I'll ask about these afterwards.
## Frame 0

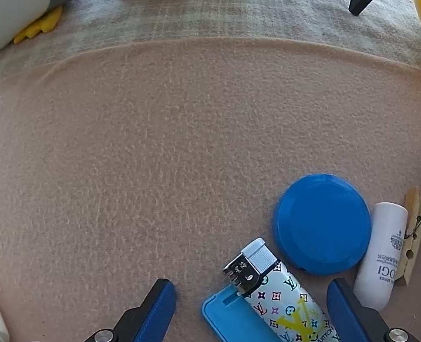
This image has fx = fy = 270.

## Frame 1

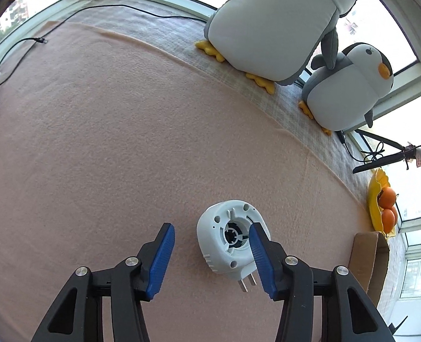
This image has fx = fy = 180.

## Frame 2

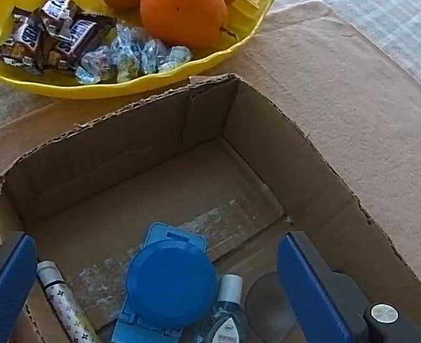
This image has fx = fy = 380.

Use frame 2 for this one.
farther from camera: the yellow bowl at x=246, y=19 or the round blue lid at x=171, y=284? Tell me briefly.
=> The yellow bowl, I'd say.
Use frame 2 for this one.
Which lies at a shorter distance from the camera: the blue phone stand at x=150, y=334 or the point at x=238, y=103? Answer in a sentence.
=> The blue phone stand at x=150, y=334 sits closer.
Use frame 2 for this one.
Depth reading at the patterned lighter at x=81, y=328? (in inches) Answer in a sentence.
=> I'd estimate 6.8in.
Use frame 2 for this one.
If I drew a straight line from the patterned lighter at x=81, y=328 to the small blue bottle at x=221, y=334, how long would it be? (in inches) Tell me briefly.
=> Roughly 2.9in in a straight line.
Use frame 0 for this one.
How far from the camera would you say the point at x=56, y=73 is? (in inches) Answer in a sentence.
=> It's roughly 6.8in from the lens.
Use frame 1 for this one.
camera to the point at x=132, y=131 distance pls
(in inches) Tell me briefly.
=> Around 6.6in.
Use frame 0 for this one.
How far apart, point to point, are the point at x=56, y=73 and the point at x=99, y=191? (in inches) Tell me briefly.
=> Around 4.4in, point to point.
